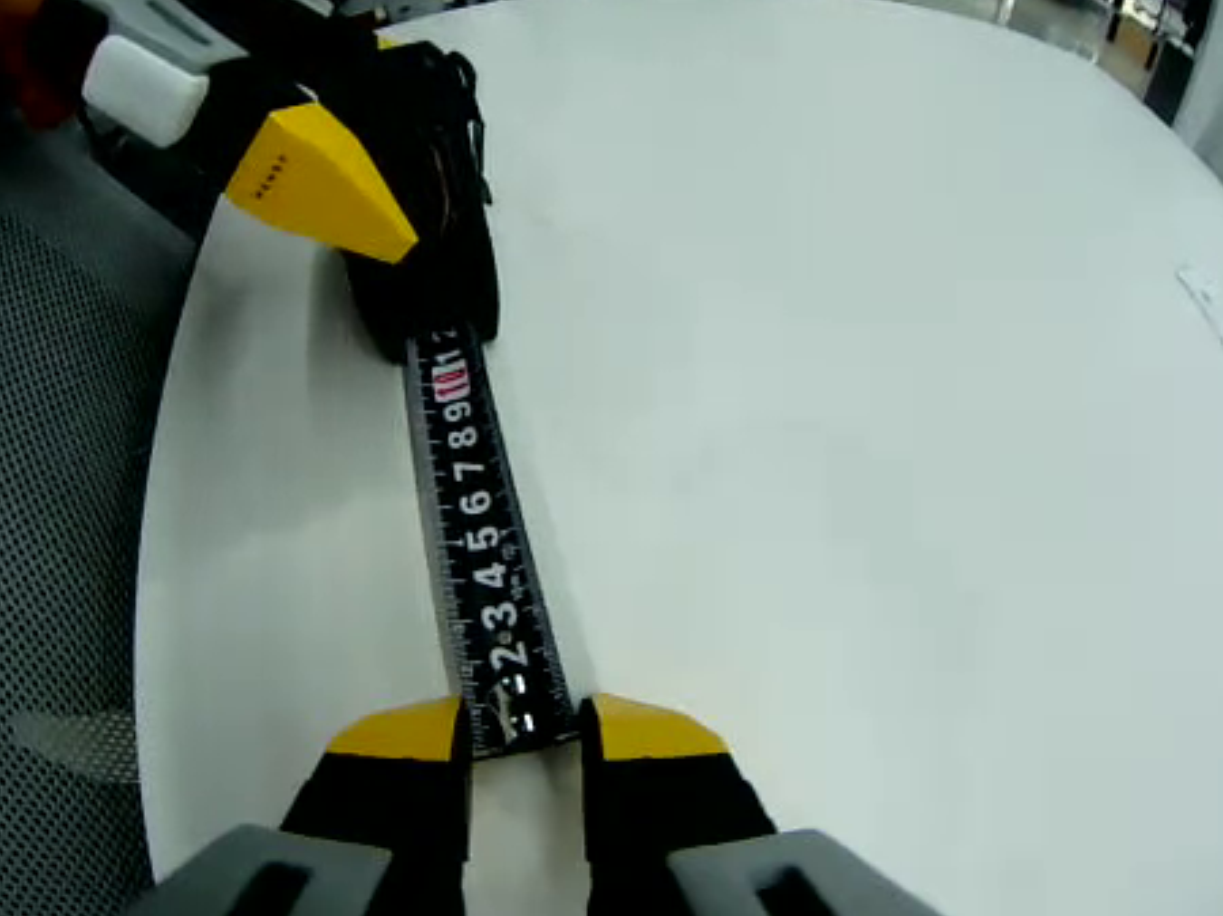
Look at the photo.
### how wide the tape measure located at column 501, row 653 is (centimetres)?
2.4 cm.

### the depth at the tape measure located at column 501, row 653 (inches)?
4.7 in.

